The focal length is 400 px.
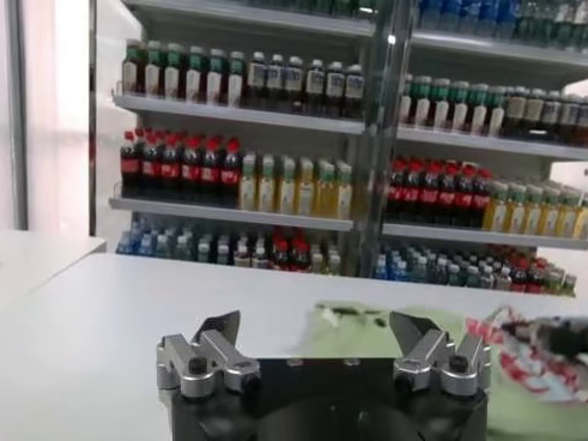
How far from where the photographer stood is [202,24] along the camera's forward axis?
1539 mm

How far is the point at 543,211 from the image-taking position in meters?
1.558

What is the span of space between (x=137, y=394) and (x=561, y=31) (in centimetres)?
185.1

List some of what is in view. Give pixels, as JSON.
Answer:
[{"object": "shirt", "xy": [388, 342]}]

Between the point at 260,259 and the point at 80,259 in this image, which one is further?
the point at 260,259

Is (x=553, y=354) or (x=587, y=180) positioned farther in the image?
(x=587, y=180)

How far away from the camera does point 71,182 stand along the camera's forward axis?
2.186 metres

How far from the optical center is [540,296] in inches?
27.68

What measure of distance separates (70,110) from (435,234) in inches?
76.60

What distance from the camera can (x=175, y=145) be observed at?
4.725 feet

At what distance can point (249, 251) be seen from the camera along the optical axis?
1556 mm

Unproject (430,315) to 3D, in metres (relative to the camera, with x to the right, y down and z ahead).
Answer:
(0.196, 0.137, 0.565)

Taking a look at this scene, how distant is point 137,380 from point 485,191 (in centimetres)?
149.9

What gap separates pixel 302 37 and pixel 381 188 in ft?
2.261

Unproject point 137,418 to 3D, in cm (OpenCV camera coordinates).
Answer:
(-12.7, 16.0, 31.3)

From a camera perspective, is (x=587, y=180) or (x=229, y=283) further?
(x=587, y=180)

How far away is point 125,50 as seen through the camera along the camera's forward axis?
1482 millimetres

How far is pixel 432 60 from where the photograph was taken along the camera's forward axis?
166.3 centimetres
